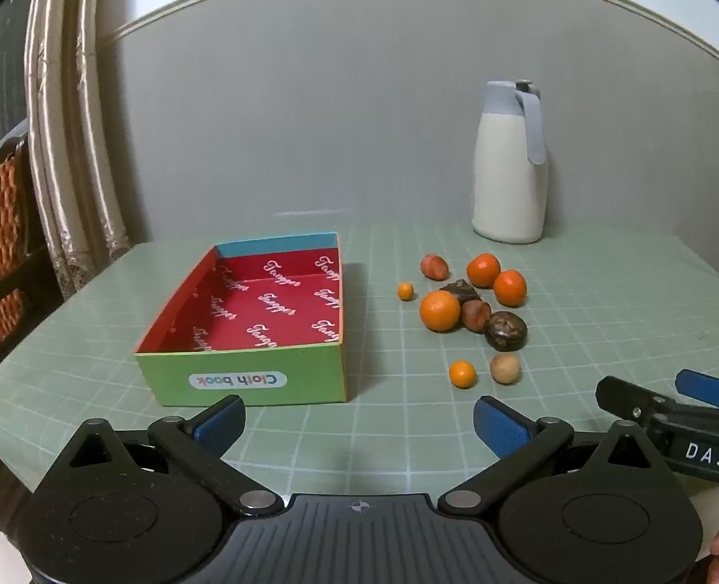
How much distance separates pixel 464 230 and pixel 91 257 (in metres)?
0.805

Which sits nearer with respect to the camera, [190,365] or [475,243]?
[190,365]

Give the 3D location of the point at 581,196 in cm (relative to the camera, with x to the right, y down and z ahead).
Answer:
(45.1, -20.2, 59.0)

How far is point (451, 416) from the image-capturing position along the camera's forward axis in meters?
0.239

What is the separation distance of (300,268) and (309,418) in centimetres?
24.1

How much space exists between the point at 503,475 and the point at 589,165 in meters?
0.720

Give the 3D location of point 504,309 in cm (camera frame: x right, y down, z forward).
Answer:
(16.0, 1.7, 36.3)

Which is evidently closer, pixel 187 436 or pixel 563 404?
pixel 187 436

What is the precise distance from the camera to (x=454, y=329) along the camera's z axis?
1.106 feet

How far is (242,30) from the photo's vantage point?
0.514 metres

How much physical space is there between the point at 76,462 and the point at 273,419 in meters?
0.193

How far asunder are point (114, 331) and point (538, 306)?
0.517 metres

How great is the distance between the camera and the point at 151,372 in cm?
23.3

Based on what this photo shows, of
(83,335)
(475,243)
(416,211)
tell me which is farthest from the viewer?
(416,211)

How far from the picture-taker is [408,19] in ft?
1.596

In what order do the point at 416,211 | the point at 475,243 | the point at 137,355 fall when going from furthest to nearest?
the point at 416,211 → the point at 475,243 → the point at 137,355

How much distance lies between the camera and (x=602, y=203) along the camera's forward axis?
58.8 cm

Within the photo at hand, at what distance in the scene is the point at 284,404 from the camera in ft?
0.841

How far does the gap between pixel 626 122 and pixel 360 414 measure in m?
0.753

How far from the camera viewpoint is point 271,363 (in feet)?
0.763

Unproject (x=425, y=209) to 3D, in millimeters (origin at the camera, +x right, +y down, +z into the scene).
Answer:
(125, -159, 651)

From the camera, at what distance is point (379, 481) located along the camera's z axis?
0.638 ft

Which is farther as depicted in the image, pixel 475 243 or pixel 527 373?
pixel 475 243
